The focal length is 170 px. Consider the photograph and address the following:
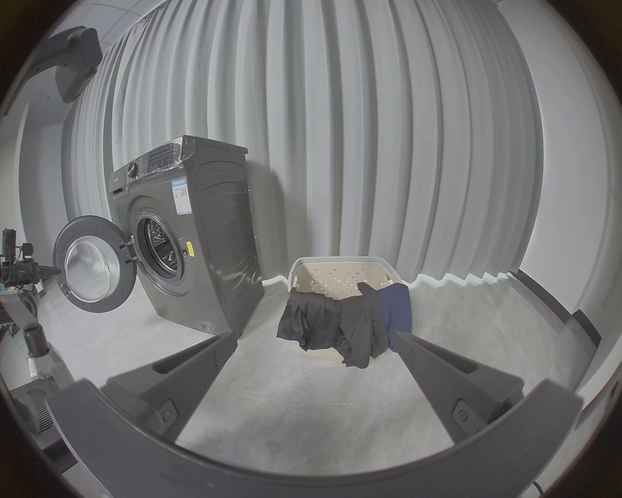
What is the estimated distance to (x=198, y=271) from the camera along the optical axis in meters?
0.54

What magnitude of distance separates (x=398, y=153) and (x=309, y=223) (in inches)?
25.59

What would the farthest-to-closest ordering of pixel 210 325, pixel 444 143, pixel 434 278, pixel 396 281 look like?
pixel 434 278 → pixel 444 143 → pixel 210 325 → pixel 396 281

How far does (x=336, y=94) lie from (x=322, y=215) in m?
0.67

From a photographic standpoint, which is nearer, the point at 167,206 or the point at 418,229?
the point at 167,206

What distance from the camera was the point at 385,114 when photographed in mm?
721

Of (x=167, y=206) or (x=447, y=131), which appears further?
(x=447, y=131)

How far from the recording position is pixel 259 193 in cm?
93.1

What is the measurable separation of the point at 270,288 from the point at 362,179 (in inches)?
34.37

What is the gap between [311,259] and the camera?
0.72 meters

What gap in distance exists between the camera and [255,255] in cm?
90.3

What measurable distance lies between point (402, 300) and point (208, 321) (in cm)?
78.9

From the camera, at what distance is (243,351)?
65.8 cm

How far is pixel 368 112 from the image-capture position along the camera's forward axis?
2.276 ft

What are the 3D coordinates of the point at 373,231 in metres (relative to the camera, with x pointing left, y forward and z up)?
(-0.385, 1.011, 0.107)

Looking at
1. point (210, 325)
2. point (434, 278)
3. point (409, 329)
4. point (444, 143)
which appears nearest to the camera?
point (409, 329)

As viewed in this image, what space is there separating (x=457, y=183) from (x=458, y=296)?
2.410ft

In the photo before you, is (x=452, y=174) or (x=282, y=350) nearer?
(x=282, y=350)

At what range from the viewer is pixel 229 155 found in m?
0.60

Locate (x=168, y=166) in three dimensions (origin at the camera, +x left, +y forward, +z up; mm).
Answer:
(435, 385, 252)

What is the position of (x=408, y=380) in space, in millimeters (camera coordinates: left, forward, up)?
(-382, 495, -515)

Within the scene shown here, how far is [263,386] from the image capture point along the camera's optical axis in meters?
0.52

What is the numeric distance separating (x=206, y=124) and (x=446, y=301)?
190.8 cm
